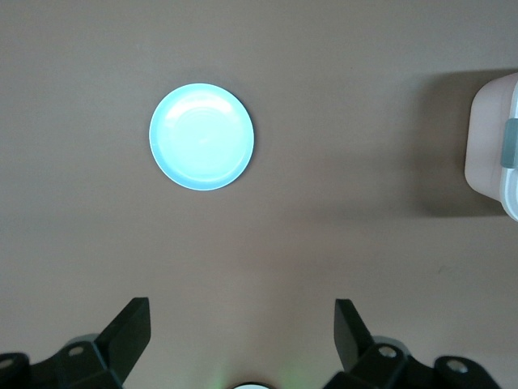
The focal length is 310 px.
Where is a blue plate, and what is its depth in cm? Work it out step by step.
Position in the image: (200, 129)
Opposite edges: (201, 83), (201, 190)
Size in the image = 190 - 83 = 107 px
Physical size ≈ 18.4 cm
Distance = focal length × physical size / size in the image = 310 × 18.4 / 107 = 53.3 cm
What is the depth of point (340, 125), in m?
0.554
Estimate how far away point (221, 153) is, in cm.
56.7
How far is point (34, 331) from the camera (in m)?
0.676
